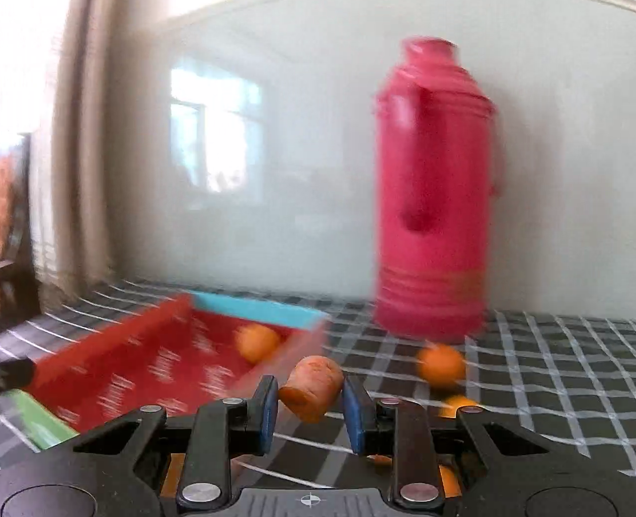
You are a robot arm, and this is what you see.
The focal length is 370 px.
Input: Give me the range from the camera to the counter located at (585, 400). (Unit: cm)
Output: Estimated at 25.9cm.
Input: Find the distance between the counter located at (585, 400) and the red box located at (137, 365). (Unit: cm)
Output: Approximately 43.2cm.
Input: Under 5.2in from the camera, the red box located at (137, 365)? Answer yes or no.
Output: No
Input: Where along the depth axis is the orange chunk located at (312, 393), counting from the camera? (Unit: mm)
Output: Roughly 124mm from the viewpoint.
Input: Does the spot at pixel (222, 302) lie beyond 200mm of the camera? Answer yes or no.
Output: Yes
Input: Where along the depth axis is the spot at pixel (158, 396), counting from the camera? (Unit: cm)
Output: Maybe 28.8cm.
